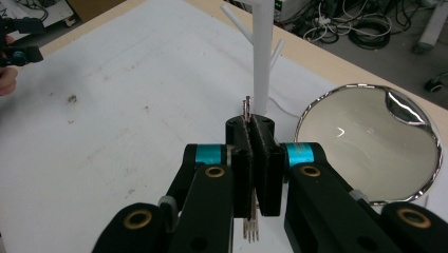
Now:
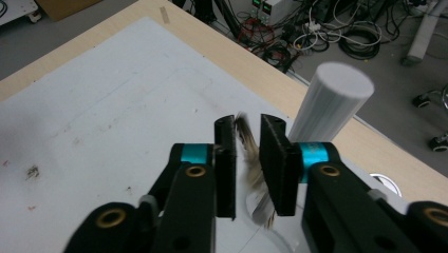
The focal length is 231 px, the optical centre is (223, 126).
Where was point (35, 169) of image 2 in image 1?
[74, 97]
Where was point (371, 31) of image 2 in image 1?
[381, 22]
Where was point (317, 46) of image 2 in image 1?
[326, 38]
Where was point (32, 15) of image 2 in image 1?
[68, 20]
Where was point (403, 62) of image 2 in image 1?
[414, 50]
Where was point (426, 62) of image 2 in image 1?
[438, 49]
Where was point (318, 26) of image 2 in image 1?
[328, 20]
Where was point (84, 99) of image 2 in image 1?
[112, 50]
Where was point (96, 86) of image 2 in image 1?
[123, 41]
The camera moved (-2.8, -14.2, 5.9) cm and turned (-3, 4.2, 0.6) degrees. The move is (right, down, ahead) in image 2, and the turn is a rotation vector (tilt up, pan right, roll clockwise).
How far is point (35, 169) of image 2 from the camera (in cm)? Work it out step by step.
Match in image 1: (74, 97)
Lens distortion: small
Corrected for the turn = (74, 97) rotated by (3, -4.2, -0.6) degrees = (47, 85)
Disparity in y = 85 - 169 = -84 px
Pixels from centre = 85 - 126 = -41 px
Depth = (focal length · move down - pixels from centre · move ahead) / disparity = (231 · (-14.2) - (-41) · 5.9) / (-84) = (-3280.2 - (-241.9)) / (-84) = -3038.3 / (-84) = 36.2 cm
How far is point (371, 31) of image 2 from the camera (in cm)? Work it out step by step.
Match in image 1: (381, 22)
Lens distortion: small
Corrected for the turn = (381, 22) rotated by (3, -4.2, -0.6) degrees = (360, 11)
Disparity in y = 11 - 31 = -20 px
Pixels from centre = 11 - 126 = -115 px
Depth = (focal length · move down - pixels from centre · move ahead) / disparity = (231 · (-14.2) - (-115) · 5.9) / (-20) = (-3280.2 - (-678.5)) / (-20) = -2601.7 / (-20) = 130.1 cm
